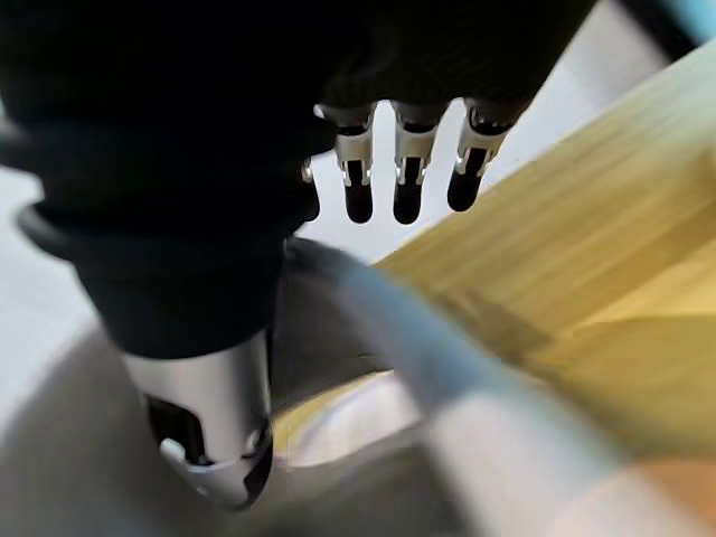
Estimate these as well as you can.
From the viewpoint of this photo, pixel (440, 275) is 0.14 m away.
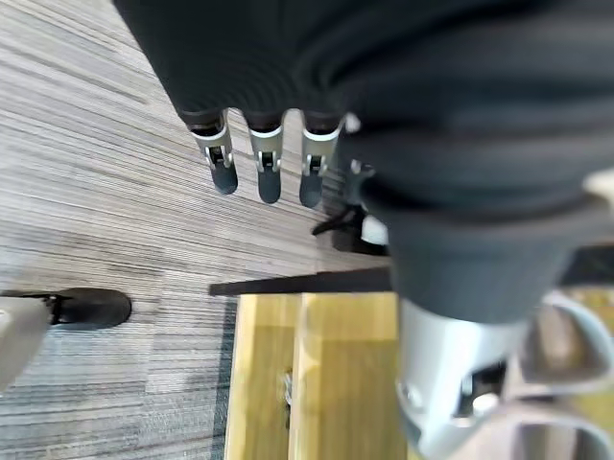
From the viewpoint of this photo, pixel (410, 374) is 0.07 m away.
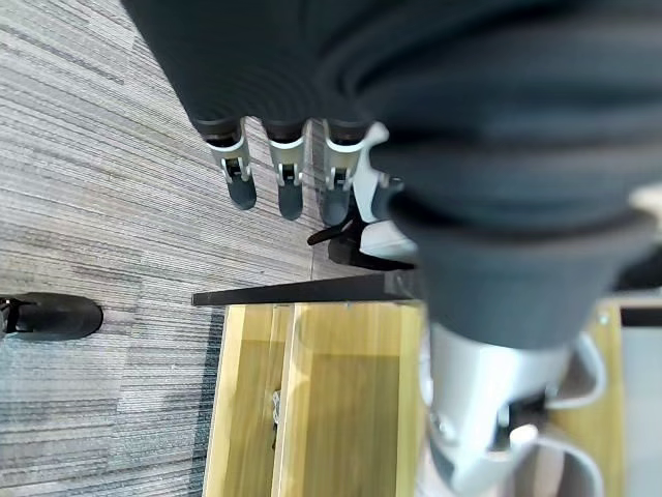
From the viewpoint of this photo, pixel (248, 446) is 0.52 m away.
